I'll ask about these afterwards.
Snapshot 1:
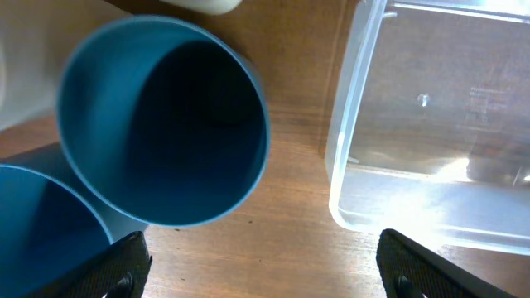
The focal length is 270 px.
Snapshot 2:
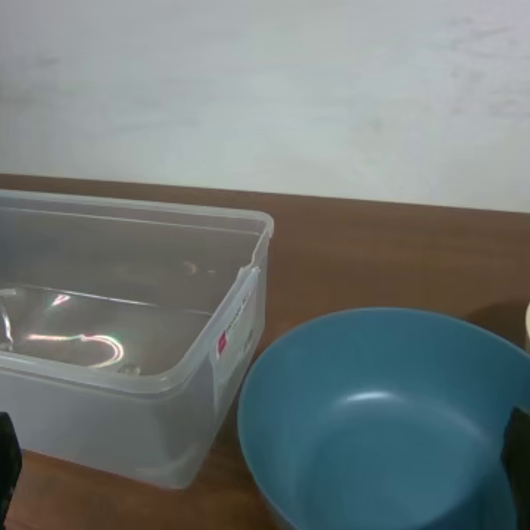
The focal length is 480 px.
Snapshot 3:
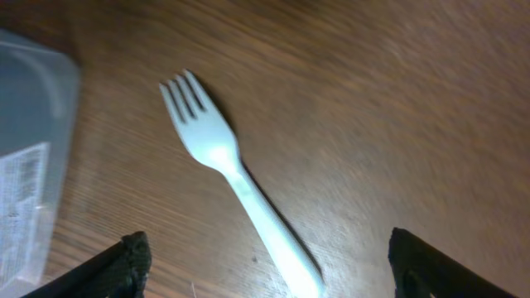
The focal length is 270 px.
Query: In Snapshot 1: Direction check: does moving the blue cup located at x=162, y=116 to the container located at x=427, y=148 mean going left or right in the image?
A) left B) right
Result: B
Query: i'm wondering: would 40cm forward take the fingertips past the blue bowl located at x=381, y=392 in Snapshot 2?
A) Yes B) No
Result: A
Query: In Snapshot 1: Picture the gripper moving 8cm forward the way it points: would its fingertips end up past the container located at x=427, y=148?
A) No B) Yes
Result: A
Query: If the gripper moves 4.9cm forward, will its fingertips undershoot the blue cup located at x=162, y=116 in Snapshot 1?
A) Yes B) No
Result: A
